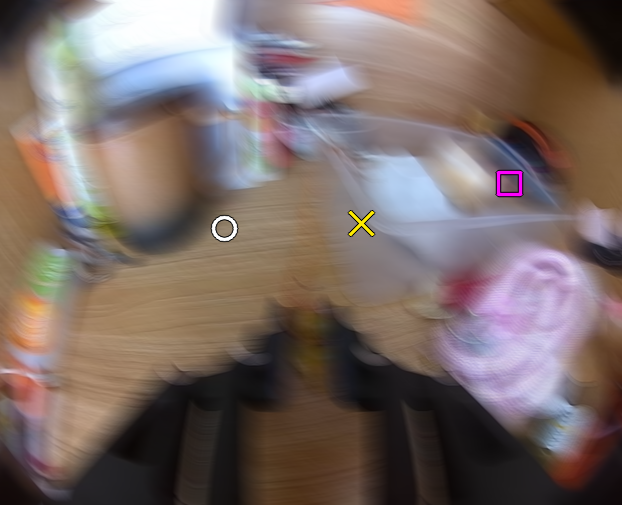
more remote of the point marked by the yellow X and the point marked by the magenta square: point marked by the magenta square
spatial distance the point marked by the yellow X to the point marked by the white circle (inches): 4.7
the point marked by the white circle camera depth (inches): 7.4
